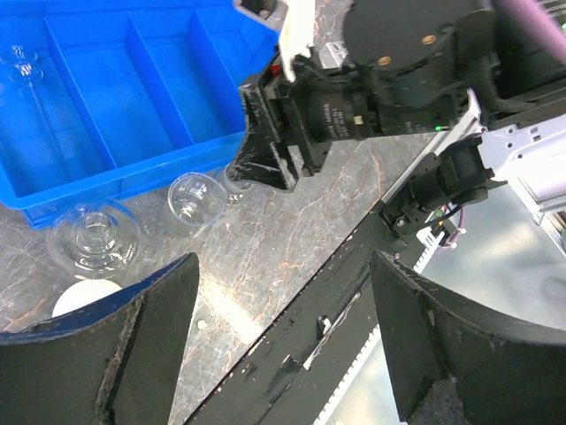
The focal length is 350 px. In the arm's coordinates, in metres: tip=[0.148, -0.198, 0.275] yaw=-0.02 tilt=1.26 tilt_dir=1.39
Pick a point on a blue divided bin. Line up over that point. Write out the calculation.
Blue divided bin: at (133, 108)
Where the gripper would land: (179, 306)
Gap right in the image ≈ -0.079 m
Gap up in the image ≈ 0.224 m
Image right, in the arm's axes = (cos(yaw), sin(yaw)) = (cos(-0.02), sin(-0.02)) = (1.000, -0.020)
Image up, in the arm's axes = (-sin(yaw), cos(yaw)) = (0.020, 1.000)
Move = gap right * image right + gap up * image up = -0.079 * (1.000, -0.020) + 0.224 * (0.020, 1.000) = (-0.075, 0.226) m
Goal = tip + move = (0.148, -0.198) + (-0.075, 0.226) = (0.073, 0.028) m
Length of the move = sqrt((-0.075)^2 + 0.226^2) = 0.238 m
Lined up before the move (within 0.02 m)? 0.238 >= 0.02, so no
